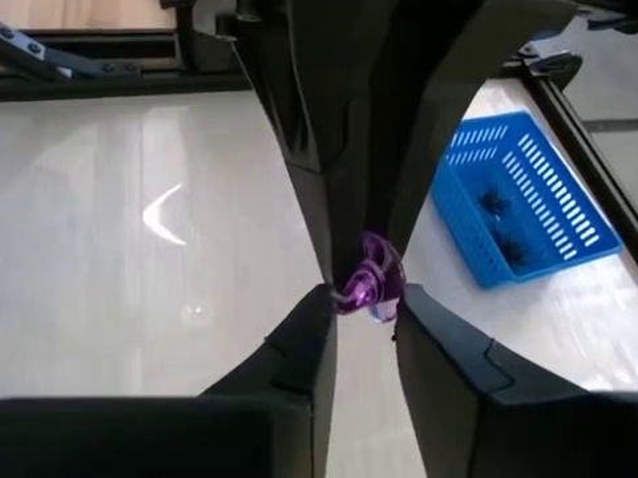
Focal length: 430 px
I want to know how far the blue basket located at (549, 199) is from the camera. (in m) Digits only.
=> 0.384
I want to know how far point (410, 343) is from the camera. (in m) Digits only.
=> 0.093
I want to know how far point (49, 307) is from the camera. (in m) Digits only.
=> 0.305
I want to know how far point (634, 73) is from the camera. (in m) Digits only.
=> 2.113
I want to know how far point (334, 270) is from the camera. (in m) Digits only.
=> 0.108
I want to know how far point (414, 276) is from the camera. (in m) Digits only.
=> 0.358
